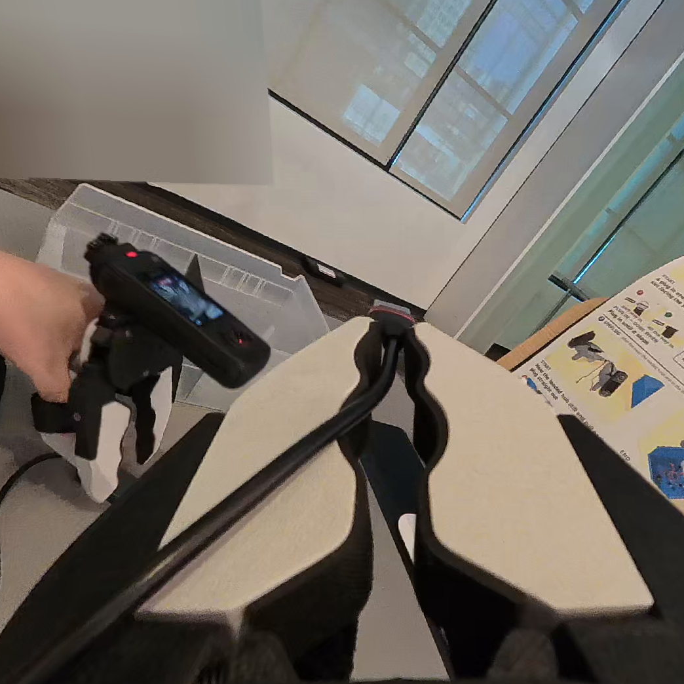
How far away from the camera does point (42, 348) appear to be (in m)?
0.36

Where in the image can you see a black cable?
(248,496)

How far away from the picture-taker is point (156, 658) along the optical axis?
6.1 centimetres

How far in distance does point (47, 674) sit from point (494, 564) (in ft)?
0.17

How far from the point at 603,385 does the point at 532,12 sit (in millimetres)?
3306

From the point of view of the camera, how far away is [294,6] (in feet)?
8.83

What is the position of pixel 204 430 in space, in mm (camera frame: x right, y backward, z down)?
(-23, -95, 16)

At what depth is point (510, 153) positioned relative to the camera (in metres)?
3.46

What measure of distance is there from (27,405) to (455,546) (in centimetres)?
48.0

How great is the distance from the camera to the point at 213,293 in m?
0.72

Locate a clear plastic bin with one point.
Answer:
(206, 270)

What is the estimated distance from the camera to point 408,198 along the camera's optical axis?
340.1 centimetres

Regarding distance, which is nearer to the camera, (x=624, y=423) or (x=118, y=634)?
(x=118, y=634)

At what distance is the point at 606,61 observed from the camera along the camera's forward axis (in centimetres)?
320.3

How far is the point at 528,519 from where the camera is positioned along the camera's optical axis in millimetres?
72

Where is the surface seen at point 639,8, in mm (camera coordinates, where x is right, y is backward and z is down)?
(1813, -3056, -2014)

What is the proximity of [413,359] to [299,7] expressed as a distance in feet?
10.06
